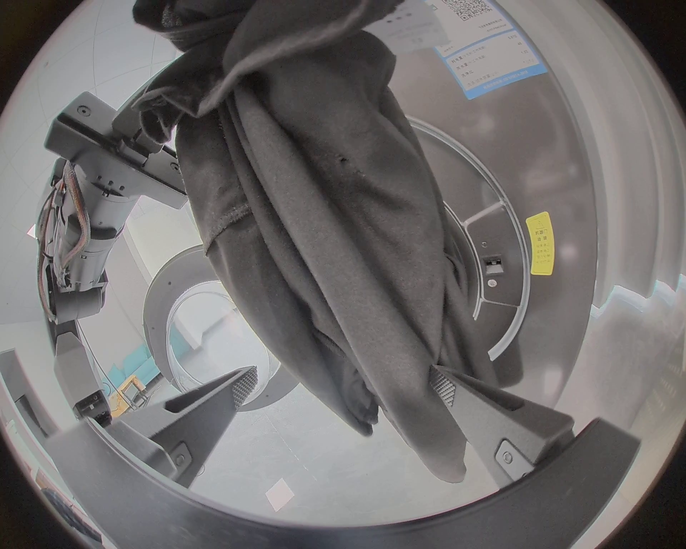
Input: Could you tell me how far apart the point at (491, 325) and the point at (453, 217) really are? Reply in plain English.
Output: From the point at (491, 325) to the point at (453, 217) it is 13.5 cm.
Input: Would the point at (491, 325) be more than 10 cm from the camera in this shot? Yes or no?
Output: Yes.
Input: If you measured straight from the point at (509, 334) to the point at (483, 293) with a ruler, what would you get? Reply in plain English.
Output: Going straight from the point at (509, 334) to the point at (483, 293) covers 6.2 cm.
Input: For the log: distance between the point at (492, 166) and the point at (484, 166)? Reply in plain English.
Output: The 3D distance between the point at (492, 166) and the point at (484, 166) comes to 0.6 cm.
